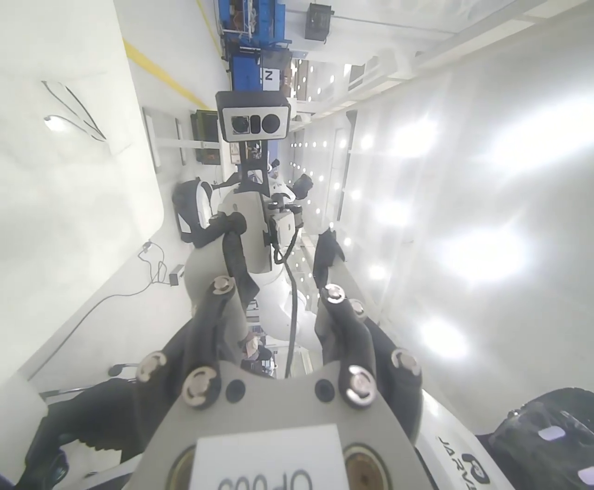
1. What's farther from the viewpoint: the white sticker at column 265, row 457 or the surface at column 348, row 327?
The surface at column 348, row 327.
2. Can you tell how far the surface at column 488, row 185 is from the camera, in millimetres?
Around 3699 mm.
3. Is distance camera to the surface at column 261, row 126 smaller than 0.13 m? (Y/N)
N.
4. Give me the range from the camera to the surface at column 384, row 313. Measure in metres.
Around 5.608 m.
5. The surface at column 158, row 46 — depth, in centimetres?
Around 193.5 cm.
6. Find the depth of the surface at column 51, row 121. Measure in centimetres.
Around 24.9 cm.
